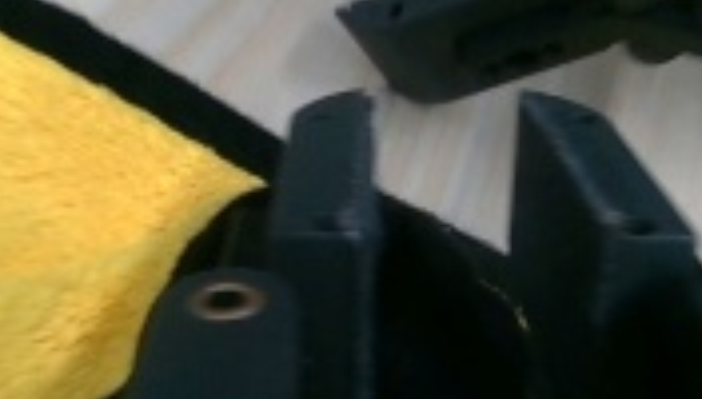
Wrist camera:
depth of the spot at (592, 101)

17.2 cm.

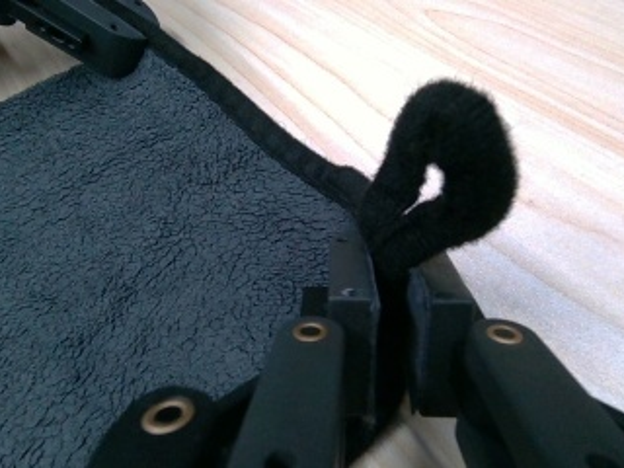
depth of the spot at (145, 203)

13.2 cm.

